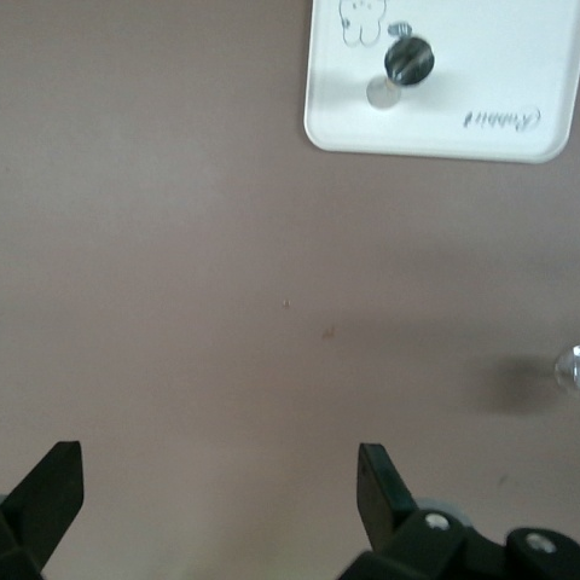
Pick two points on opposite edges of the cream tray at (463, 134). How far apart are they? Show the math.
Real size ≈ 31.2 cm
Edge pixels: (306, 66), (578, 83)
Size in the image = √((578 − 306)² + (83 − 66)²) = 273 px
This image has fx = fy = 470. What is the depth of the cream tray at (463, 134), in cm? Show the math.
Depth = focal length × real size / size in the image = 470 × 31.2 / 273 = 53.7 cm
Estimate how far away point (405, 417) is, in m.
0.627
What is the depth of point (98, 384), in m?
0.654
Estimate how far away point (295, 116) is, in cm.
56.9
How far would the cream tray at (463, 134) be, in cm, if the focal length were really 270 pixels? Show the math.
Depth = focal length × real size / size in the image = 270 × 31.2 / 273 = 30.9 cm
